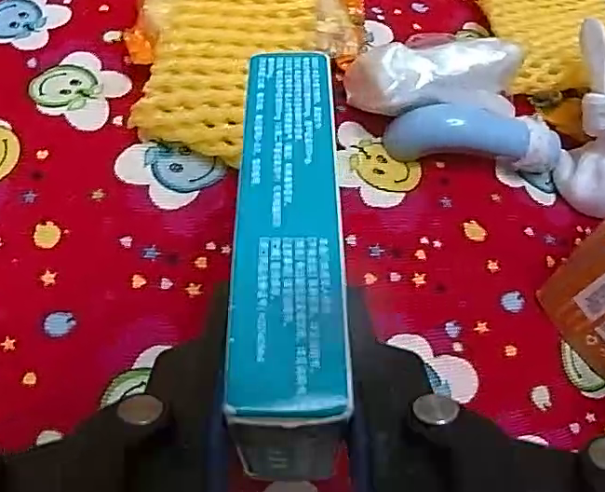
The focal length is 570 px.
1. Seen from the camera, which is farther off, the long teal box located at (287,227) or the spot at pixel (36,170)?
spot at pixel (36,170)
